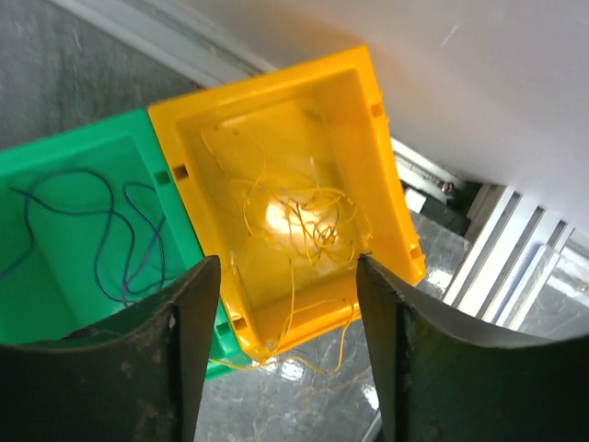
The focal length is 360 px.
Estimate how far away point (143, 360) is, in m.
0.07
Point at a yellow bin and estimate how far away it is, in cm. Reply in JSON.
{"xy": [281, 158], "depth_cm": 26.8}
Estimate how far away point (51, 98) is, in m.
0.23
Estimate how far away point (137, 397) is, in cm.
7.0
